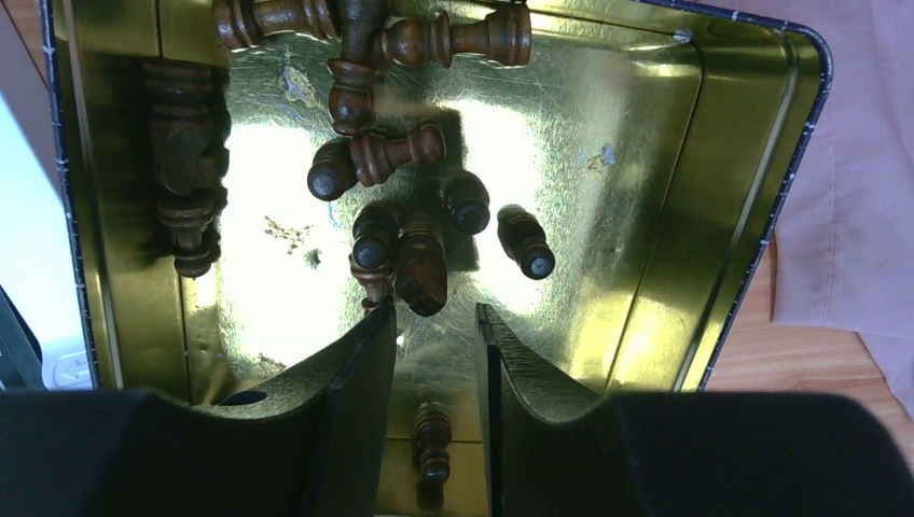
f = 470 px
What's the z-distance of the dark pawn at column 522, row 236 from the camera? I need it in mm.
Its depth is about 153 mm.
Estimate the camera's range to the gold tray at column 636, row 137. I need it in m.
0.16 m, roughly.
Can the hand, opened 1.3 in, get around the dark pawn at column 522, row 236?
yes
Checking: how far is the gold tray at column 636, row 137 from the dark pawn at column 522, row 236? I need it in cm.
About 5 cm, straight-line.
